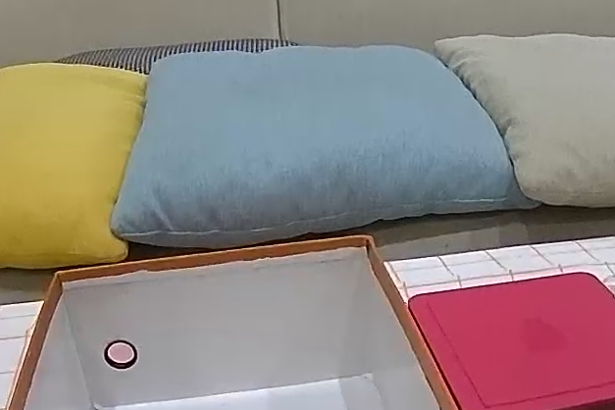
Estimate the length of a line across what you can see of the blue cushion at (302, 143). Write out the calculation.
Physical size ~ 39.9 cm
Opposite edges: (131, 155), (496, 131)
Apparent size = sqrt((496 - 131)**2 + (155 - 131)**2) = 366 px
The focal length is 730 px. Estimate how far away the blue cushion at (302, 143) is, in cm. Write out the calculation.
Depth = focal length * physical size / apparent size = 730 * 39.9 / 366 = 79.6 cm
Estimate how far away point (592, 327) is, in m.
0.38
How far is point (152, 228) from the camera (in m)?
0.70
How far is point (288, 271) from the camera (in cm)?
49.0
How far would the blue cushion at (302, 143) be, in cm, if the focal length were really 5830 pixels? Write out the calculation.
Depth = focal length * physical size / apparent size = 5830 * 39.9 / 366 = 635.6 cm
